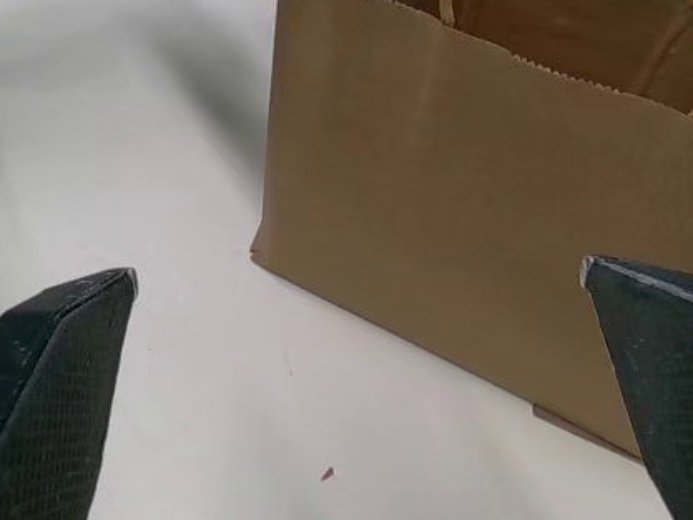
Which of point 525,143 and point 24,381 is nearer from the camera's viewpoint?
point 24,381

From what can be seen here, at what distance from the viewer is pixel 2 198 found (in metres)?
0.309

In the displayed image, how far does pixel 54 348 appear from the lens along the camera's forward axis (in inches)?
2.77

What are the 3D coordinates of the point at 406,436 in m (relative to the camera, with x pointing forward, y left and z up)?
(0.268, -0.023, -0.070)

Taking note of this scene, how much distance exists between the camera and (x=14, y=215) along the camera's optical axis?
0.306 metres

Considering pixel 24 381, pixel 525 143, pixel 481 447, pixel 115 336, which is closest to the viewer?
pixel 24 381

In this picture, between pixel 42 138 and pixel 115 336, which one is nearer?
pixel 115 336

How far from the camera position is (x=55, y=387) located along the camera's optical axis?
0.070m

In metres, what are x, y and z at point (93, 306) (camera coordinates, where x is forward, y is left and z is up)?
(0.083, 0.033, -0.006)

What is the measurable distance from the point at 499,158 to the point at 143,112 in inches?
8.66

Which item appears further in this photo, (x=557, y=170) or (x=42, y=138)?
(x=42, y=138)

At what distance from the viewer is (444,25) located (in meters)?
0.182

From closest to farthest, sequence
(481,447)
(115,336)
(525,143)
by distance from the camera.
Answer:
(115,336), (525,143), (481,447)

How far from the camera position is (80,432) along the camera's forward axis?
0.078 meters

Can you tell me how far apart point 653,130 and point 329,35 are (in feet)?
0.317

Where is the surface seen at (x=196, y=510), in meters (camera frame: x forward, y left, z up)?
(0.243, 0.055, -0.092)

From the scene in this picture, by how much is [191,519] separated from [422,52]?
18.1 cm

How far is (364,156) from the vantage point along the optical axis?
229 millimetres

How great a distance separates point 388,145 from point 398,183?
0.050ft

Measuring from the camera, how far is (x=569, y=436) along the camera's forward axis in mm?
271

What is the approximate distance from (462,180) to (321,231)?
2.73 inches

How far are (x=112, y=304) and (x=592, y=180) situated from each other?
0.484 feet

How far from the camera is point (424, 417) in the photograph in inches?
10.73
